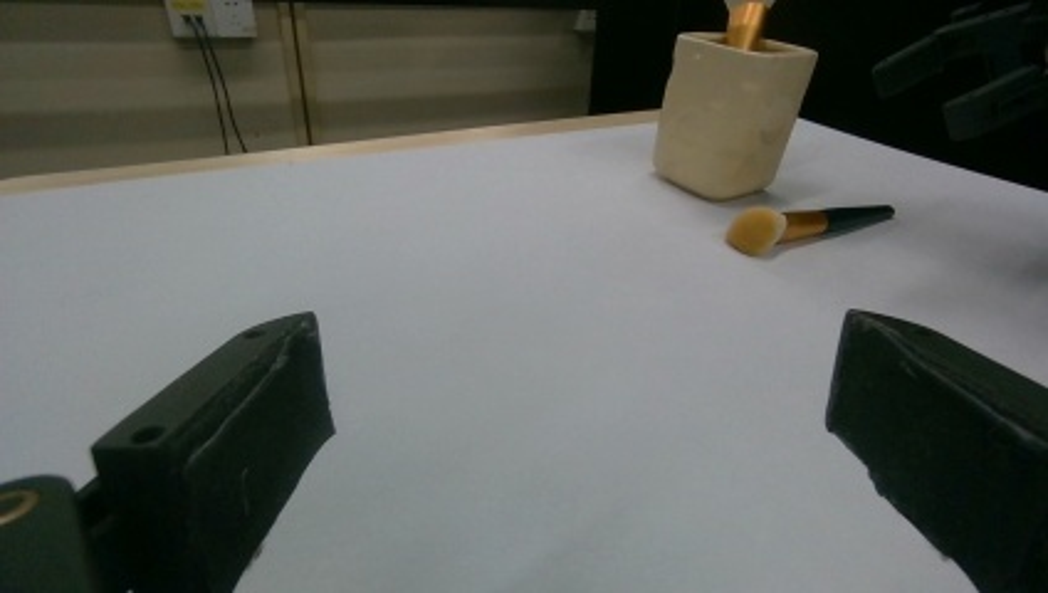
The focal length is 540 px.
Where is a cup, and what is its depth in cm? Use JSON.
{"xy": [727, 117], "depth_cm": 37.9}
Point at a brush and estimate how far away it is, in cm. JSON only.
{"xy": [802, 223], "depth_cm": 36.3}
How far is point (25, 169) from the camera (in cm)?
116.4
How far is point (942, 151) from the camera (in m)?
0.772
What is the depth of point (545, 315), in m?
0.274
